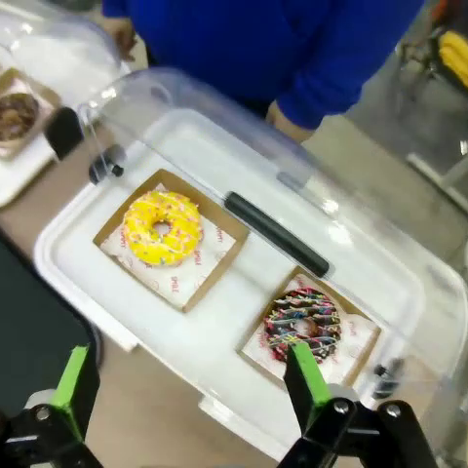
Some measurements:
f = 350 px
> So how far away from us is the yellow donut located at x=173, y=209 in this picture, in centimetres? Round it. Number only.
41
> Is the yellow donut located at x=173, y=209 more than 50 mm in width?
yes
